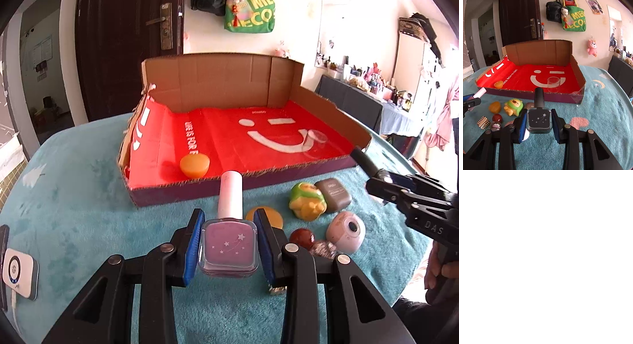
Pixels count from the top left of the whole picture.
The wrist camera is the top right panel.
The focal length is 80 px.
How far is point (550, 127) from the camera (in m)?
0.094
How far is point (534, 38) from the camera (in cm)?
79.7
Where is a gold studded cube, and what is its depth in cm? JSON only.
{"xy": [483, 122], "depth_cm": 14.6}
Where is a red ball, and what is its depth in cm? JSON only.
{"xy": [497, 117], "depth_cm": 15.8}
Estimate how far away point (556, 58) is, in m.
0.369
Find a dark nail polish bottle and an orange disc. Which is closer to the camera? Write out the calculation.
Dark nail polish bottle: at (539, 120), depth ≈ 10.0 cm
Orange disc: at (495, 107), depth ≈ 18.8 cm
Depths: 10.0 < 18.8
Closer to the camera: dark nail polish bottle
